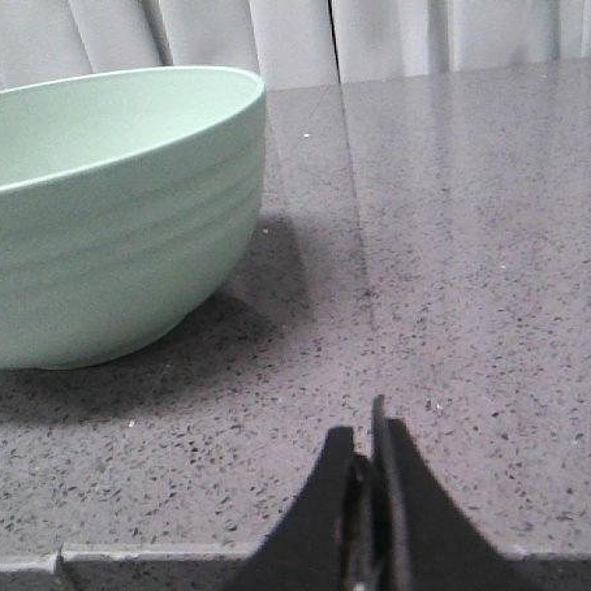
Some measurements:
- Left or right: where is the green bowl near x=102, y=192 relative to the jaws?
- Left
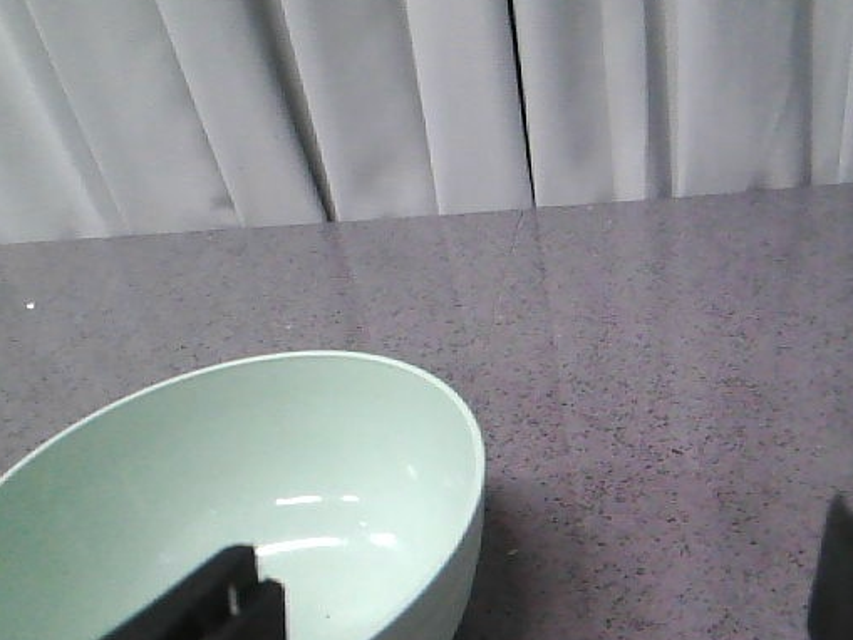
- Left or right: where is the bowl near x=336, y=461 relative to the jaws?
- Left
